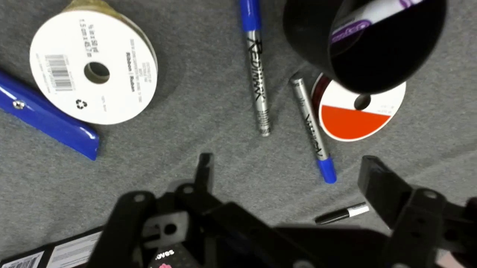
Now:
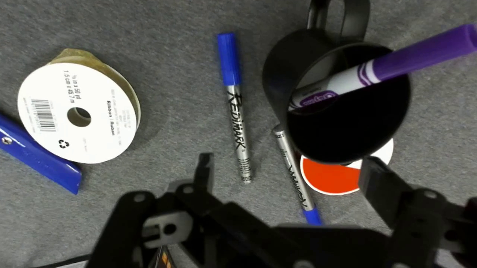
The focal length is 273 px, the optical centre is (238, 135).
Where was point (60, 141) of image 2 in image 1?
[77, 101]
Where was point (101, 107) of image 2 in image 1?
[120, 60]
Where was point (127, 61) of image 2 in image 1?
[142, 11]
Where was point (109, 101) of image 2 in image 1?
[128, 53]
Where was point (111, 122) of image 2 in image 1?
[131, 76]
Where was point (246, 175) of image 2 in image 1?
[265, 127]
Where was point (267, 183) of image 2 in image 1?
[283, 136]
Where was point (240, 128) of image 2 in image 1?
[260, 77]
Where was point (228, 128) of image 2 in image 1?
[247, 79]
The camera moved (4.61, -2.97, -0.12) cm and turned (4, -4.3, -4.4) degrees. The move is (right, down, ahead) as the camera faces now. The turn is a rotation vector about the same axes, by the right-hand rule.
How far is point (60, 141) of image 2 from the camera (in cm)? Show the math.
In image 1: (77, 101)
Lens distortion: small
Without the rotation = (77, 101) rotated by (-4, 4.3, 4.4) degrees = (107, 110)
Disparity in x = 107 − 60 = 47 px
Pixels from centre = 107 − 238 = -131 px
Depth = (focal length × move right − pixels from centre × move ahead) / disparity = (273 × 4.61 − (-131) × (-0.12)) / 47 = (1258.53 − 15.72) / 47 = 1242.81 / 47 = 26.4 cm
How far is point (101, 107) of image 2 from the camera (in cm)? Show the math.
In image 1: (120, 60)
Lens distortion: small
Without the rotation = (120, 60) rotated by (-4, 4.3, 4.4) degrees = (150, 74)
Disparity in x = 150 − 101 = 49 px
Pixels from centre = 150 − 238 = -88 px
Depth = (focal length × move right − pixels from centre × move ahead) / disparity = (273 × 4.61 − (-88) × (-0.12)) / 49 = (1258.53 − 10.56) / 49 = 1247.97 / 49 = 25.5 cm
